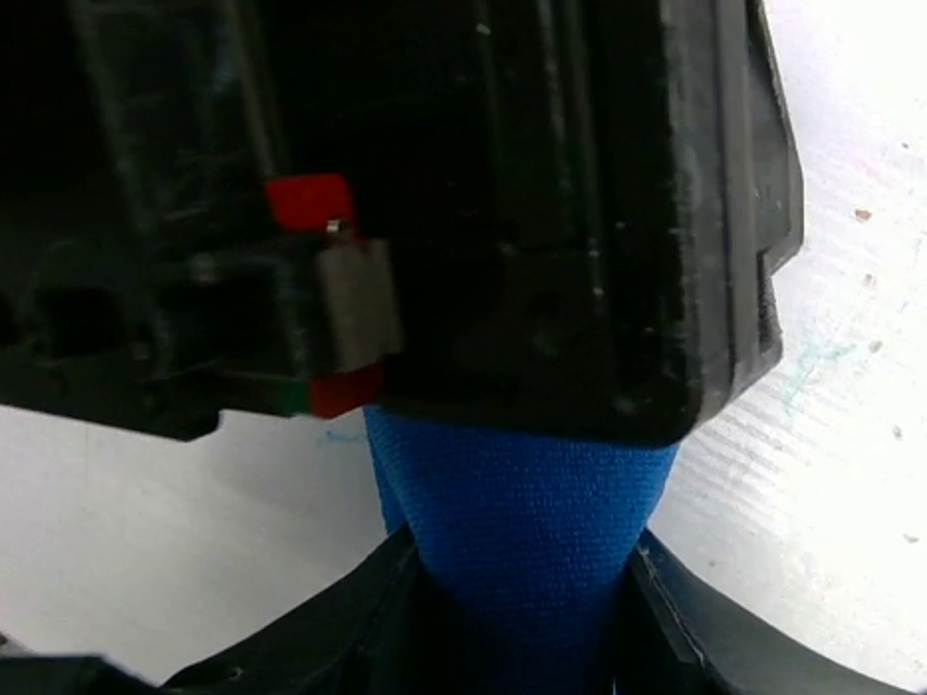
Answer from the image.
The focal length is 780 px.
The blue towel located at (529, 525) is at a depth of 4 inches.
